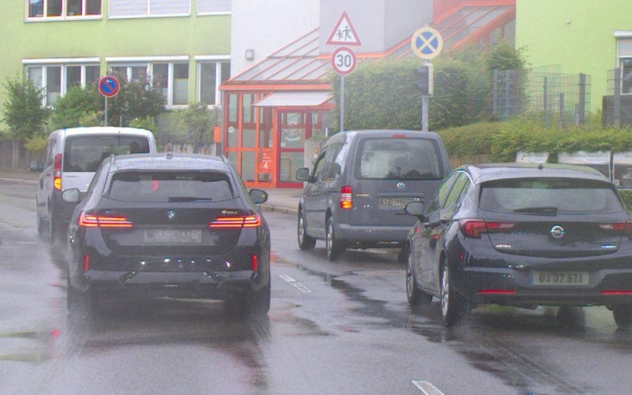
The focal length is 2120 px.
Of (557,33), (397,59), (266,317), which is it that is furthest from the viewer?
(557,33)

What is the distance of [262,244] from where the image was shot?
1870cm

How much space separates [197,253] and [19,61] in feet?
197

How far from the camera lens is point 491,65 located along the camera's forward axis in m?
51.5

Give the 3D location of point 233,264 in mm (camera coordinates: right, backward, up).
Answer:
(-724, -18646, -589)

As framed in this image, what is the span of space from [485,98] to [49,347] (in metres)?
30.6

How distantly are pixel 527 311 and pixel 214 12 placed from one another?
180ft

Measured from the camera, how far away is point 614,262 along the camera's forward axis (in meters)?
17.8

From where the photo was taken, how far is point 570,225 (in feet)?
58.4

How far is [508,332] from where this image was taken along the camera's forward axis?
17.9 m

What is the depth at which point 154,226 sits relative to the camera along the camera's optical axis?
18592mm

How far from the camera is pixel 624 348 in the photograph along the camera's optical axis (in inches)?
685

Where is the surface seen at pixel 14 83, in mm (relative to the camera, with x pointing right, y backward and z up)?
(-11087, -77693, 4180)

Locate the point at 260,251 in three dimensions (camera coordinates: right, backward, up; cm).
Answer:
(-49, -1872, -47)

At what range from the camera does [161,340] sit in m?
18.5

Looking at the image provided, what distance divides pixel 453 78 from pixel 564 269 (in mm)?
30340

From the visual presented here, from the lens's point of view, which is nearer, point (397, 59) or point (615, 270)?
point (615, 270)

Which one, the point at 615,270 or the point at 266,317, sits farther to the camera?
the point at 266,317

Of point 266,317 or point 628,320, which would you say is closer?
point 628,320

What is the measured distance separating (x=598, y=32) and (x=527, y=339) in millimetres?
40607

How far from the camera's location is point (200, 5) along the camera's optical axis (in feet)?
238

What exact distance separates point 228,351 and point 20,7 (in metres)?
62.7

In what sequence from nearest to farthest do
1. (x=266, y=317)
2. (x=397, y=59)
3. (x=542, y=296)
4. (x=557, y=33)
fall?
(x=542, y=296), (x=266, y=317), (x=397, y=59), (x=557, y=33)
